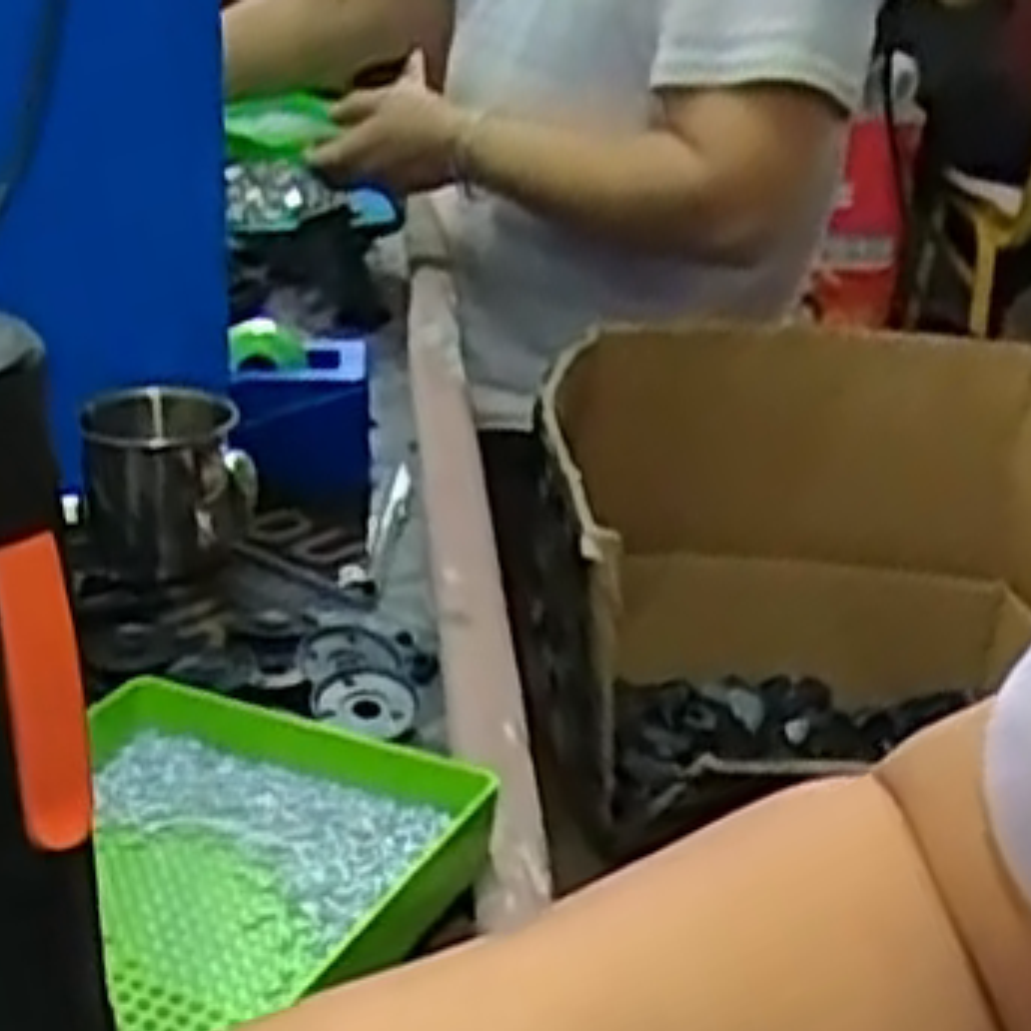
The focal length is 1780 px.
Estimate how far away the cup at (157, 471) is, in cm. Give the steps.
Edges: (169, 385), (169, 581)
Actual size ≈ 9.3 cm
Size in the image = 581 − 385 = 196 px
Distance from the camera = focal length × actual size / size in the image = 1780 × 9.3 / 196 = 84.5 cm
